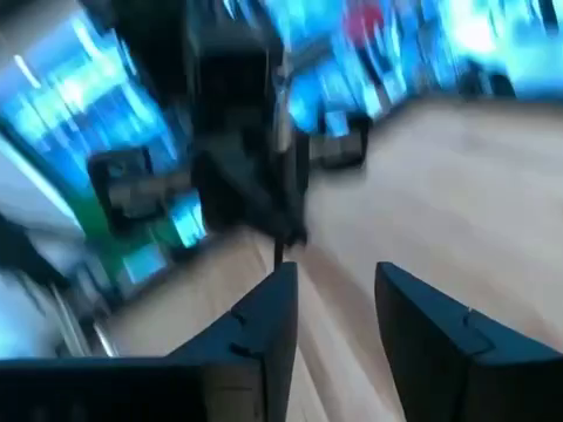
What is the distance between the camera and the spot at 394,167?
about 54.6 cm
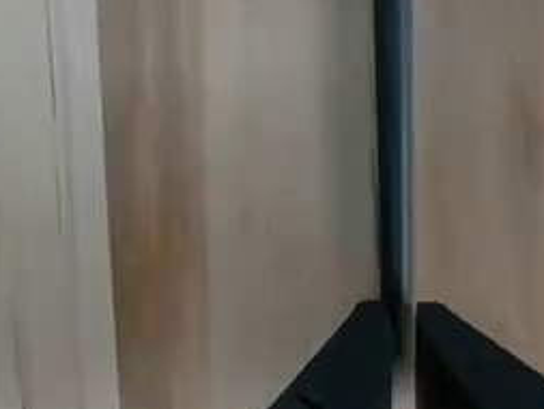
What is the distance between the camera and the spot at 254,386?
about 11.9 cm
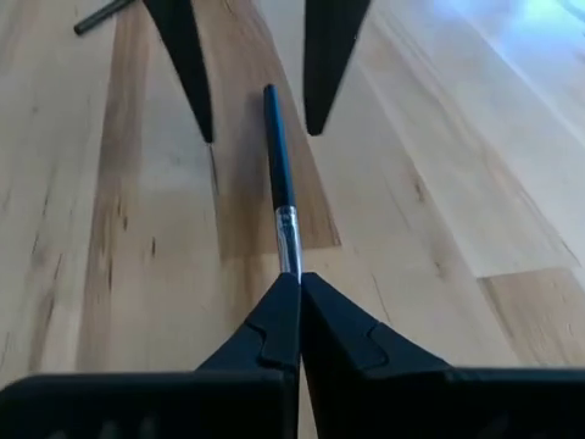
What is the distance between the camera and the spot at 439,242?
about 15.0 cm
